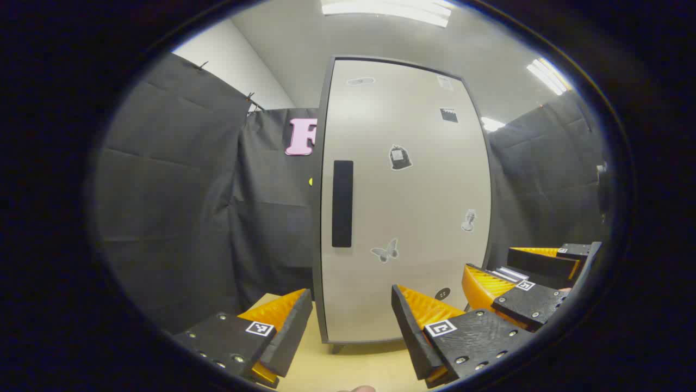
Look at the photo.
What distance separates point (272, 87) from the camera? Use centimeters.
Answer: 204.4
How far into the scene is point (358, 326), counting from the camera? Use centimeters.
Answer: 30.7
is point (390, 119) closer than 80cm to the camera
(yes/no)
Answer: yes
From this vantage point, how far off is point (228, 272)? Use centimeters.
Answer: 85.1
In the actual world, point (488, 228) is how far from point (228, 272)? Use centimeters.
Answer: 133.4
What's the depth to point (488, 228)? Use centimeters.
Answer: 31.2
